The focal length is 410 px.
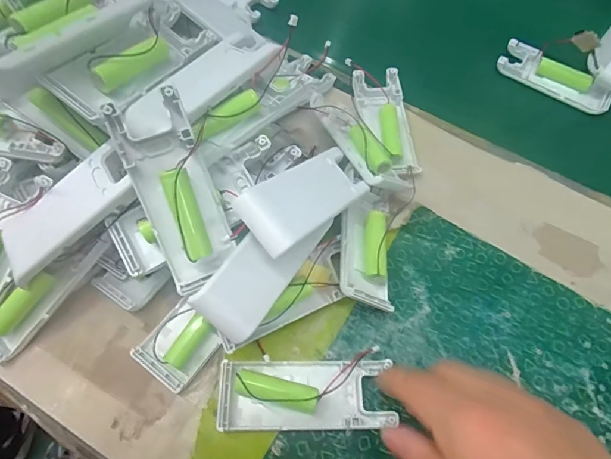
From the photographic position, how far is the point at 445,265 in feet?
0.956

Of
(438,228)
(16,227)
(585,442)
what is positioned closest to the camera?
(585,442)

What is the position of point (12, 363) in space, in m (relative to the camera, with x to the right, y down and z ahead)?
(-0.181, 0.083, 0.252)

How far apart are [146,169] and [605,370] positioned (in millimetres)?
312

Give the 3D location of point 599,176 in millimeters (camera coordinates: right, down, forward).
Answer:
(582, -105, 802)

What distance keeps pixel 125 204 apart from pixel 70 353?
10.9 centimetres

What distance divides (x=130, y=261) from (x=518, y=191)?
283mm

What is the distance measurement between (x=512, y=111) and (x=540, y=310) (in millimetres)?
651

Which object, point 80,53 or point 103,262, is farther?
point 103,262

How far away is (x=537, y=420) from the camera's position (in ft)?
0.521

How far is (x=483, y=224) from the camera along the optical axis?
1.000 feet

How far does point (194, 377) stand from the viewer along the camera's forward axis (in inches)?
9.88

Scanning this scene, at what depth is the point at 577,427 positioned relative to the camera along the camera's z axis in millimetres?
168

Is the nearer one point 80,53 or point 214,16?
point 80,53

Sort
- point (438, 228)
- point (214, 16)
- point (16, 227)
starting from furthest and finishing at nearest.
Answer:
point (214, 16)
point (438, 228)
point (16, 227)

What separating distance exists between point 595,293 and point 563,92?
20.2 centimetres

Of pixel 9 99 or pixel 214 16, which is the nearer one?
pixel 9 99

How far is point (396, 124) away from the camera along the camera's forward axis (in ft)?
1.065

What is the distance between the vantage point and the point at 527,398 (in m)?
0.168

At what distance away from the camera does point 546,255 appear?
0.977 ft

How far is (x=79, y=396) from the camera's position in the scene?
0.248 metres

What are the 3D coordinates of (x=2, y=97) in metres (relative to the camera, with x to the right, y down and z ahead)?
(-0.179, -0.078, 0.241)

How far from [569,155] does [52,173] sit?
884mm
